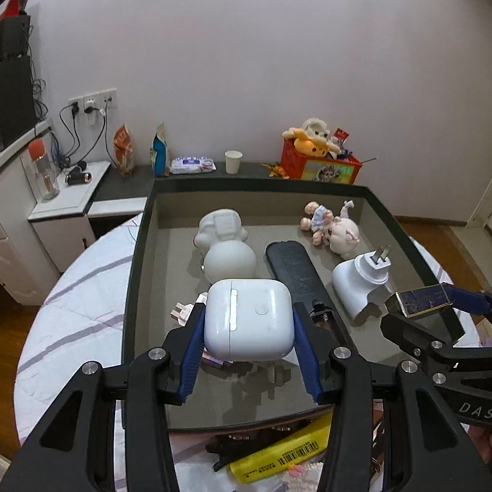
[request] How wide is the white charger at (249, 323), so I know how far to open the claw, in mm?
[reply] 40
